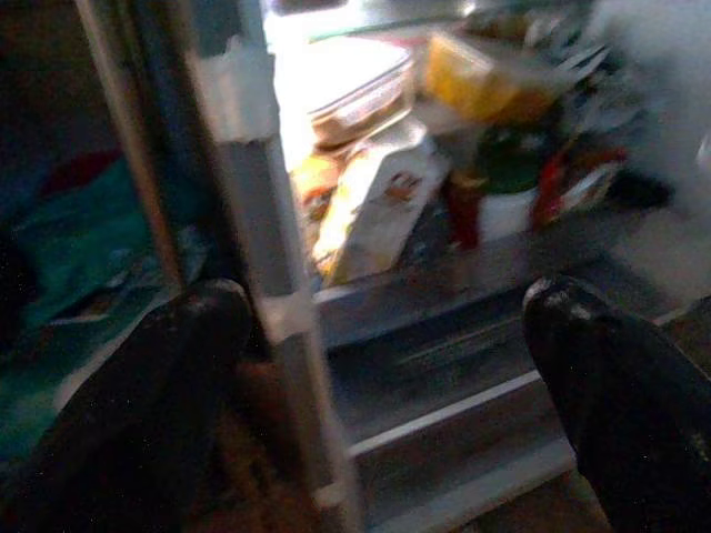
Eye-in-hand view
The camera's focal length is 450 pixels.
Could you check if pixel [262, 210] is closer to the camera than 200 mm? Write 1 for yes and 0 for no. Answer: 0
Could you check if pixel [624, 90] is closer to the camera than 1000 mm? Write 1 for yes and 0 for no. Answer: 1
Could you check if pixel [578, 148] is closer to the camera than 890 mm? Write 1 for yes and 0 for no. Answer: 1
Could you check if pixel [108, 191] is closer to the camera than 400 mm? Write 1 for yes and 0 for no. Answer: 0
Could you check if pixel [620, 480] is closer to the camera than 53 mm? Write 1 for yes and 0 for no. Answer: 0
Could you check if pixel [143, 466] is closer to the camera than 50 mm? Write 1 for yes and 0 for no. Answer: 0
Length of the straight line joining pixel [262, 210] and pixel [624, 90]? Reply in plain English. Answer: About 460 mm.
